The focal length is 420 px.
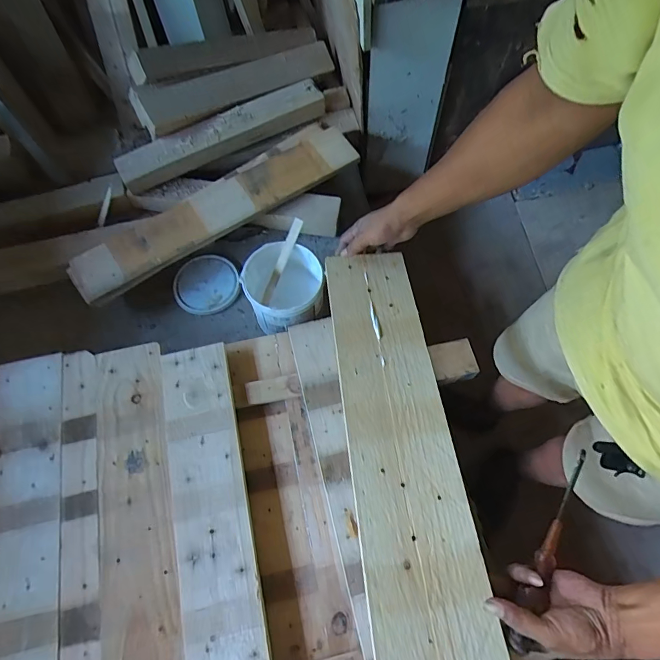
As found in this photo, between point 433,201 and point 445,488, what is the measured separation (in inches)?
14.36

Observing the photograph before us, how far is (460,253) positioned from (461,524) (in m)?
1.05

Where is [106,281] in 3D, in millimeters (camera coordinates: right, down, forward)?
(-566, -123, 1054)

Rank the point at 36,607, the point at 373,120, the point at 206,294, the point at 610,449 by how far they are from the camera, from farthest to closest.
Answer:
the point at 373,120 > the point at 206,294 > the point at 36,607 > the point at 610,449

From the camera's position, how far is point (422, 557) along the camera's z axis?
18.09 inches

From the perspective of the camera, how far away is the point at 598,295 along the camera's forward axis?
483 mm

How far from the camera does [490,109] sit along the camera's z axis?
1.466 ft

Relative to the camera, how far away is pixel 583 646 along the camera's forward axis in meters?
0.39

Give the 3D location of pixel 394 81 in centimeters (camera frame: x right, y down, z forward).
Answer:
(18.1, -69.7, 116.8)

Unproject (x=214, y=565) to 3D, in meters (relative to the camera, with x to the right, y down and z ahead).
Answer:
(-0.204, 0.416, 0.734)

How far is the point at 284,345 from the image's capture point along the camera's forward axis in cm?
95.1

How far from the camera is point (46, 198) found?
3.915 ft

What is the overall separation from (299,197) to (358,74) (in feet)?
1.19

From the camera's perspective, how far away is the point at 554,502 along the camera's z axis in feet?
3.40

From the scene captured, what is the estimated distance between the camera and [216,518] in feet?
2.51

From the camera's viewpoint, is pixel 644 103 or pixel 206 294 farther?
pixel 206 294

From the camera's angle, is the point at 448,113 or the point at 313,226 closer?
the point at 313,226

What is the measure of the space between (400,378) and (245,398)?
0.41 metres

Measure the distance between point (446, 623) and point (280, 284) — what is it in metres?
0.79

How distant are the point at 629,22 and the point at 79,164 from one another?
159.1cm

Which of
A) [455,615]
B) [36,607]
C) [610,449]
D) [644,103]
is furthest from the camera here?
[36,607]

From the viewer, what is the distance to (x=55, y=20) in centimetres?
115.5

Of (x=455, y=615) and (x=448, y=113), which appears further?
(x=448, y=113)
